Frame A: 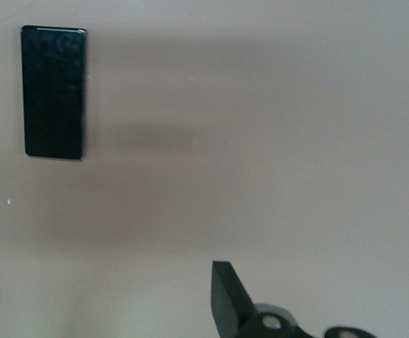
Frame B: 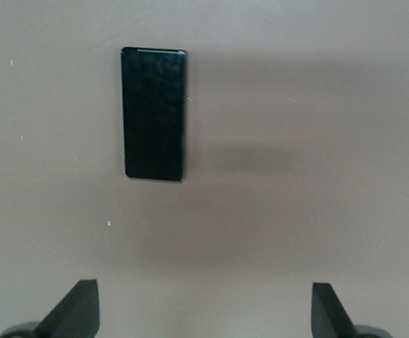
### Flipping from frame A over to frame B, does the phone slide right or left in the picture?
Right.

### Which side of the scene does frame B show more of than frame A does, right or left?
Left.

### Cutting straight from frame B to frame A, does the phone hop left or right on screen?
Left.

